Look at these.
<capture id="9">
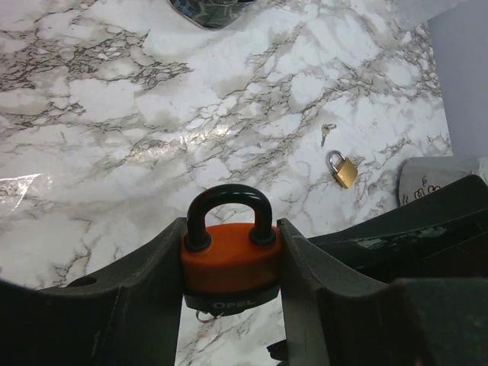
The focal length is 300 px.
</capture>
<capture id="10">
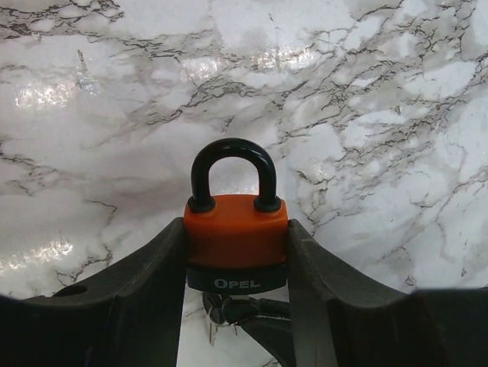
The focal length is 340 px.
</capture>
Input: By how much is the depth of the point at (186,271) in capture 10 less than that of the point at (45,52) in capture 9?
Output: 12.4 cm
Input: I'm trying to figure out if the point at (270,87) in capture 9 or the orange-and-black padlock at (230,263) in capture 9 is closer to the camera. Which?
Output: the orange-and-black padlock at (230,263) in capture 9
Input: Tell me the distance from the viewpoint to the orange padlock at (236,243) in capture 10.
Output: 13.3 cm
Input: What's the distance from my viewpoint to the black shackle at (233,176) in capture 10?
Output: 21.5 cm
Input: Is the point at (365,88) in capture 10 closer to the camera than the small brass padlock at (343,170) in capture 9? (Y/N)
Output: Y
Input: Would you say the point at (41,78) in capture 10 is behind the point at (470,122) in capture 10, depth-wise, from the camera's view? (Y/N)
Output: N
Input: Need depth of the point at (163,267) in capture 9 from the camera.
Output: 9.9 cm
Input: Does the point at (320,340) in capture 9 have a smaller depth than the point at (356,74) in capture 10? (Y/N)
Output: Y
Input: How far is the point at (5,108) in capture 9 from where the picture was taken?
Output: 24.6 cm
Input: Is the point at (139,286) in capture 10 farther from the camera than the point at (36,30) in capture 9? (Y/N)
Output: N
